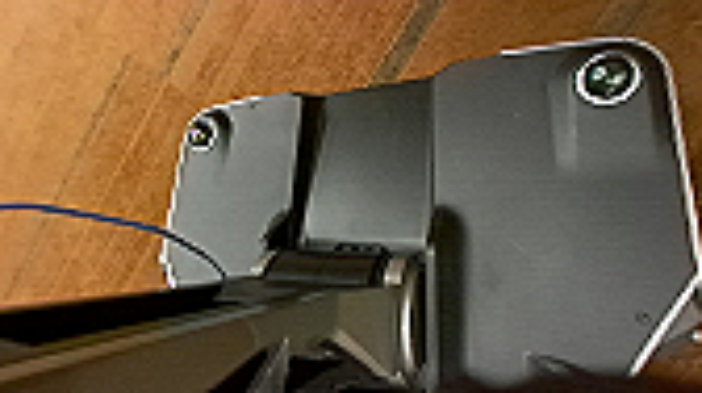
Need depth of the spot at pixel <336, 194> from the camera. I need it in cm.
Somewhere near 50.8 cm.
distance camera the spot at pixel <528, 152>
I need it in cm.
The camera is 39.7 cm from the spot at pixel <528, 152>.
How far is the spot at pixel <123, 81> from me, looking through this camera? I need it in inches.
The spot at pixel <123, 81> sits about 42.4 in away.
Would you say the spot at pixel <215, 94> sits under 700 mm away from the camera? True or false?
False.
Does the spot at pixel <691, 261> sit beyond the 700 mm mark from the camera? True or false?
False.
